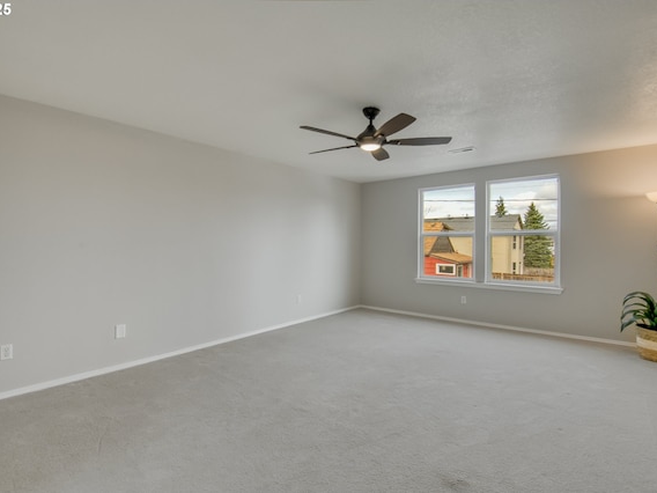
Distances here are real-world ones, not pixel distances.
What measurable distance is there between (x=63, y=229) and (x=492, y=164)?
5312 millimetres

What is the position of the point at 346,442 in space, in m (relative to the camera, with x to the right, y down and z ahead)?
(0.11, 1.22, 2.19)

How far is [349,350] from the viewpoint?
4059mm

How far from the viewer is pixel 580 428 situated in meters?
2.35

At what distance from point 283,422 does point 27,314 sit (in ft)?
7.74

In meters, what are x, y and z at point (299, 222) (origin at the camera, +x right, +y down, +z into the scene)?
(-0.46, -0.37, 5.46)

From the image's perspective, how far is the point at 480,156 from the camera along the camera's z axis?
470cm

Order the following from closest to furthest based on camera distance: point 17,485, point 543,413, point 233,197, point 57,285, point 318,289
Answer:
1. point 17,485
2. point 543,413
3. point 57,285
4. point 233,197
5. point 318,289

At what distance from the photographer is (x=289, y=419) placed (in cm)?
247

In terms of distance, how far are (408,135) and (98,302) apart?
3.54 m

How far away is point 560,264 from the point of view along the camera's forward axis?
4689 millimetres

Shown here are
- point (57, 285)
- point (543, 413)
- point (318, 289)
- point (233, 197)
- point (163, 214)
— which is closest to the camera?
point (543, 413)

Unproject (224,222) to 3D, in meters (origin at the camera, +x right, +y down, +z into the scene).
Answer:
(-1.30, -0.30, 4.41)

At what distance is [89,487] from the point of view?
1.77m

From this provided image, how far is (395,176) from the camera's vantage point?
6.02 meters

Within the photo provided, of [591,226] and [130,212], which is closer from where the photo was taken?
[130,212]

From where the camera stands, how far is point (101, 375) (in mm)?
3284

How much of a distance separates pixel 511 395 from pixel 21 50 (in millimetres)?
4235

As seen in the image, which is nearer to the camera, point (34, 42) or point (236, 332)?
point (34, 42)

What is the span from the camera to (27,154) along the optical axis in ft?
9.61

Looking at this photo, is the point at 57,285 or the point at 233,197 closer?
the point at 57,285

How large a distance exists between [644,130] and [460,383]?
125 inches

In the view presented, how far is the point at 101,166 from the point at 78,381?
1988 mm
